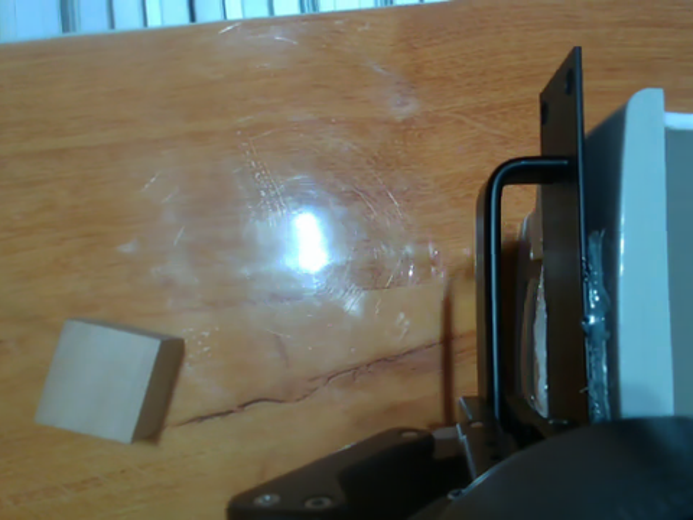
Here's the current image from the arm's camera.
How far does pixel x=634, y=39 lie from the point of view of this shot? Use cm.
Estimated at 39.2 cm.
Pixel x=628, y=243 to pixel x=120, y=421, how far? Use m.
I get 0.249 m.
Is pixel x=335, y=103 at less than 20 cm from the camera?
no
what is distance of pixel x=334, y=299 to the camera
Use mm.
That's 370 mm.
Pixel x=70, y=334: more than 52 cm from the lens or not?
no
